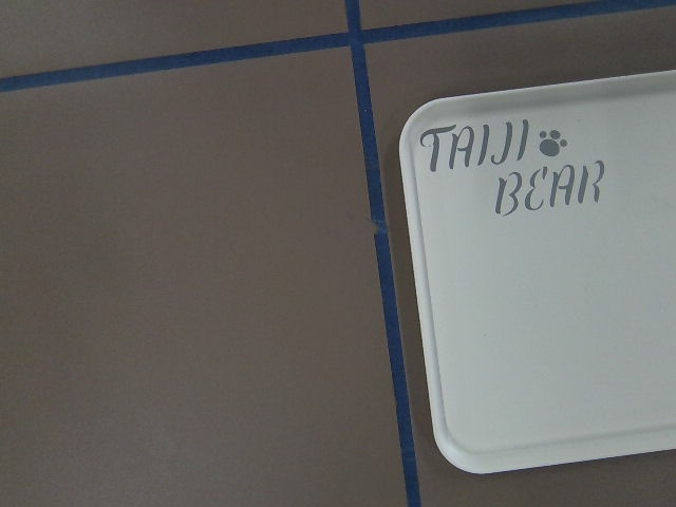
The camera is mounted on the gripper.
the surface at 385,96 distance to camera (cm): 35.2
the surface at 576,413 range from camera (cm): 35.7
the surface at 146,214 depth (cm): 35.7
the surface at 55,152 camera range (cm): 35.5
